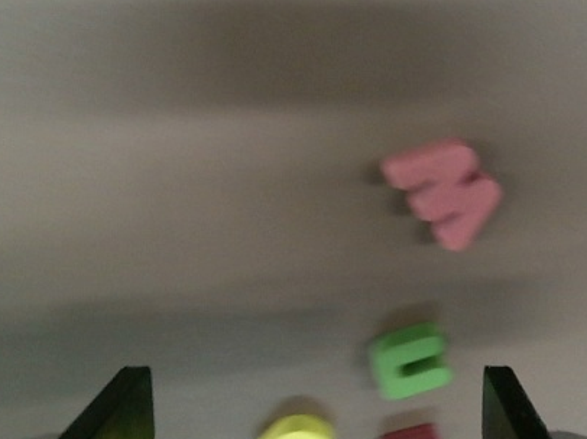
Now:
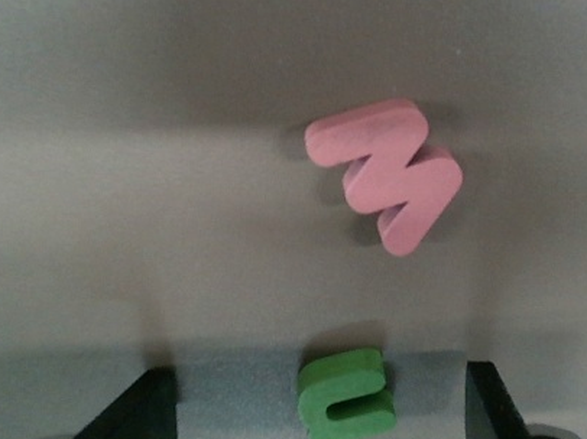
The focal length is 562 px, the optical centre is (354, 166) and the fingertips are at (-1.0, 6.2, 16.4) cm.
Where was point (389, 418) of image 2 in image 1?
[443, 374]
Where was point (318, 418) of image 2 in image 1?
[389, 375]
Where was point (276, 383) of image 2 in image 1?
[354, 345]
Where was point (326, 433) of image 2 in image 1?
[394, 387]
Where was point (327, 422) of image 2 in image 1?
[394, 378]
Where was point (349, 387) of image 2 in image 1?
[411, 353]
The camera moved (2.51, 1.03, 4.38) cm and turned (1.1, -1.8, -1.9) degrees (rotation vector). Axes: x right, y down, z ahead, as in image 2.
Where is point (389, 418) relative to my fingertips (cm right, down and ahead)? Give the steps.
Match in image 1: (443, 374)
Lens distortion: small
With the camera's turn undone = (443, 374) rotated by (-1.1, 1.8, 1.9) degrees = (455, 391)
Shift in x = 455 - 389 = 66 px
Pixels from centre = 455 - 354 = 101 px
Depth = (focal length · move right - pixels from centre · move ahead) / shift = (562 · 2.51 - 101 · 4.38) / 66 = (1410.62 - 442.38) / 66 = 968.24 / 66 = 14.7 cm
Right of the camera = (x - centre x) · depth / focal length = (389 - 354) · 14.7 / 562 = 0.9 cm
Down from the camera = (y - centre y) · depth / focal length = (418 - 166) · 14.7 / 562 = 6.6 cm
Offset = (right, down, depth) - fingertips = (0.9, 6.6, 14.7) - (-1.0, 6.2, 16.4) = (1.9, 0.4, -1.7) cm
Would closing now pinch that exact spot? yes
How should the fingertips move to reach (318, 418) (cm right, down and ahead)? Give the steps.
Match in image 1: (389, 375)
Lens distortion: small
With the camera's turn undone = (389, 375) rotated by (-1.1, 1.8, 1.9) degrees = (400, 389)
Shift in x = 400 - 318 = 82 px
Pixels from centre = 400 - 354 = 46 px
Depth = (focal length · move right - pixels from centre · move ahead) / shift = (562 · 2.51 - 46 · 4.38) / 82 = (1410.62 - 201.48) / 82 = 1209.14 / 82 = 14.7 cm
Right of the camera = (x - centre x) · depth / focal length = (318 - 354) · 14.7 / 562 = -0.9 cm
Down from the camera = (y - centre y) · depth / focal length = (418 - 166) · 14.7 / 562 = 6.6 cm
Offset = (right, down, depth) - fingertips = (-0.9, 6.6, 14.7) - (-1.0, 6.2, 16.4) = (0.1, 0.4, -1.7) cm
Would closing now pinch that exact spot? yes
